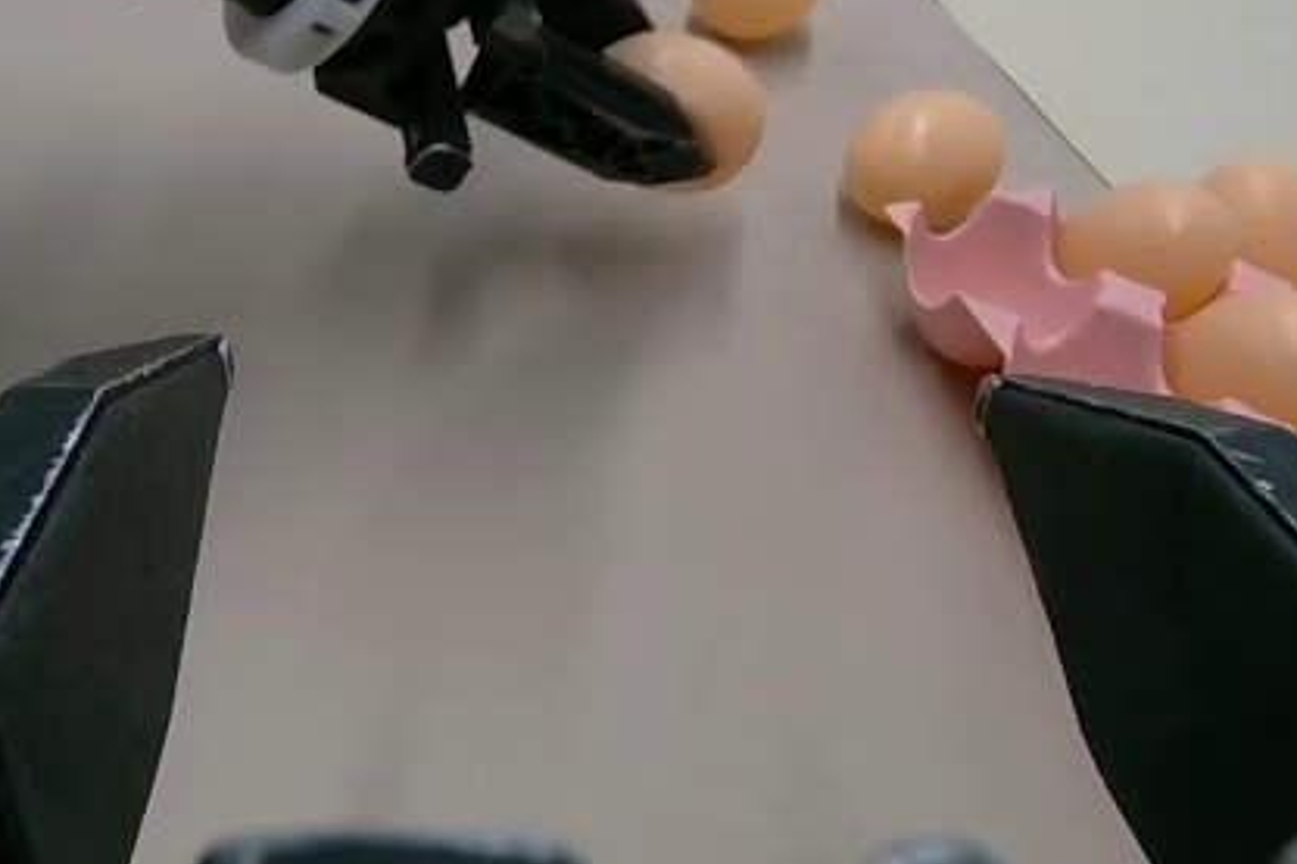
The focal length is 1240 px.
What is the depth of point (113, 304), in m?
0.28
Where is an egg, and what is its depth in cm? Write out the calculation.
Pixel: (693, 110)
Edges: (664, 30), (741, 173)
Span in the image = sqrt((741 - 664)^2 + (173 - 30)^2) = 162 px
Actual span ≈ 4.2 cm
Distance from the camera = focal length * actual span / span in the image = 1240 * 4.2 / 162 = 32.1 cm
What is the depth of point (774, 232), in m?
0.35
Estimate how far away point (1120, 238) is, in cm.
31.8
